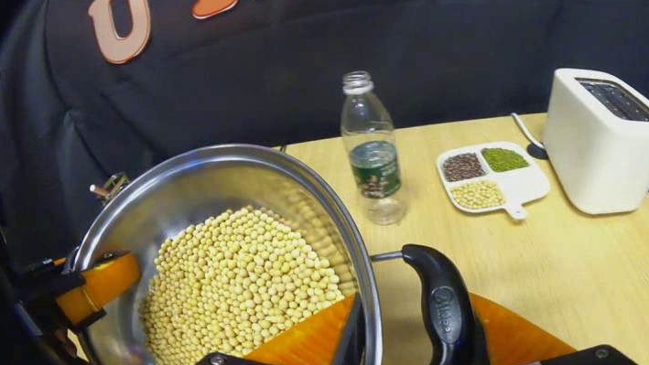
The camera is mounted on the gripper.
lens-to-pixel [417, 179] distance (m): 0.447
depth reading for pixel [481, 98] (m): 0.574
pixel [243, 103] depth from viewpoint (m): 0.668
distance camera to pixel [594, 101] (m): 0.227
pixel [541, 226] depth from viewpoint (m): 0.295
